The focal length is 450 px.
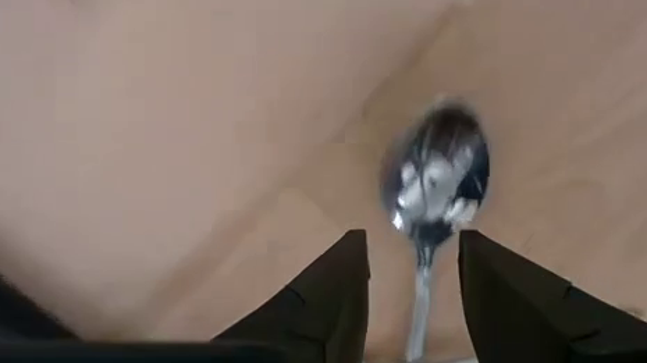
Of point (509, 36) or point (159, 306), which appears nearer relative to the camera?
point (509, 36)

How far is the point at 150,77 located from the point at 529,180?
138 millimetres

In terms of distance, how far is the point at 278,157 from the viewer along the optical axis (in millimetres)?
164

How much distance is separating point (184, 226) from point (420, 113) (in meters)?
0.097

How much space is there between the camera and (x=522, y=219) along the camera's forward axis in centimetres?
16.0

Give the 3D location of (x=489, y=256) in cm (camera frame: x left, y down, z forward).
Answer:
(-3.3, 1.5, 8.7)

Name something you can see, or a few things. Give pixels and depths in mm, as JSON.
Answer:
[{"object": "bowl", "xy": [440, 181], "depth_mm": 141}]

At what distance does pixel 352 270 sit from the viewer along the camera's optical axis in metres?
0.083

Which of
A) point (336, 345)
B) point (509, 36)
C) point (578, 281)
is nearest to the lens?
point (336, 345)

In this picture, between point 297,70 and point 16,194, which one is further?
point 16,194

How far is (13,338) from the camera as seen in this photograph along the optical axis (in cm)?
18.0

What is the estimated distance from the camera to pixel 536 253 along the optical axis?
16.4 cm

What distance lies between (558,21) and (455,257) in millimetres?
91

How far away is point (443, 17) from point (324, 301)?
111 millimetres

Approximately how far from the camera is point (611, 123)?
14.7 centimetres

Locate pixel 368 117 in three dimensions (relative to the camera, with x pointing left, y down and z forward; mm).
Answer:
(-16, -22, 156)

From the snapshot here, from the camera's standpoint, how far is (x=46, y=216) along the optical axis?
0.591ft

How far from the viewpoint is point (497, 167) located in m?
0.156
